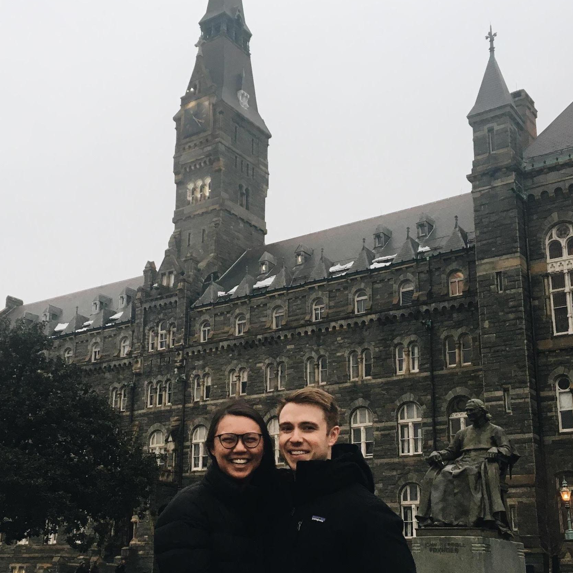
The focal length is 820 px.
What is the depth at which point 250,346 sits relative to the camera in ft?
153

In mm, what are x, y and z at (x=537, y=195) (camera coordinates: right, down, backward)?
(11396, -4116, -37698)

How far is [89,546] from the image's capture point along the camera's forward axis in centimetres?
3823

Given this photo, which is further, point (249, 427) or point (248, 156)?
point (248, 156)

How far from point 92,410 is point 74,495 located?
420 cm

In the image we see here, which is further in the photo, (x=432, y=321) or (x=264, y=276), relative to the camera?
(x=264, y=276)

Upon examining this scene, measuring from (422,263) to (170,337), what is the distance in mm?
17429

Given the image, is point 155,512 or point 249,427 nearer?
point 249,427

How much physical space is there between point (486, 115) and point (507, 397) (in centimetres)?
1361

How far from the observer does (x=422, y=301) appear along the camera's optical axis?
4069 cm

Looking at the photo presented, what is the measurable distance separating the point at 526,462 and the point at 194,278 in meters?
25.2

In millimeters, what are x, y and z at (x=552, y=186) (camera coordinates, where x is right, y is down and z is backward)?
(11977, -4476, -37338)

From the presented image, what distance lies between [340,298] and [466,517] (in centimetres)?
2963

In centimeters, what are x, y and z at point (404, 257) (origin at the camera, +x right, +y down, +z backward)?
(612, -149, -4288)

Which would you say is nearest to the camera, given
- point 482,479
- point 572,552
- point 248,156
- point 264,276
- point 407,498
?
point 482,479

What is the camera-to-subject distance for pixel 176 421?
48.3 m

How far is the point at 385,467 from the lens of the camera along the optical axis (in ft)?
130

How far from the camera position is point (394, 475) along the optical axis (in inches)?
1545

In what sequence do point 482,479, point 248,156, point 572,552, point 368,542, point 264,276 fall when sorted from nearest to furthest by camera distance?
point 368,542 < point 482,479 < point 572,552 < point 264,276 < point 248,156

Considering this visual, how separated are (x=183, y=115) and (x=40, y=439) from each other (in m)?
31.2

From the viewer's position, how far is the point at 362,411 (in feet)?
137

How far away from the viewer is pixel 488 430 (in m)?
15.5

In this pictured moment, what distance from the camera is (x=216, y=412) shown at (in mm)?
4866
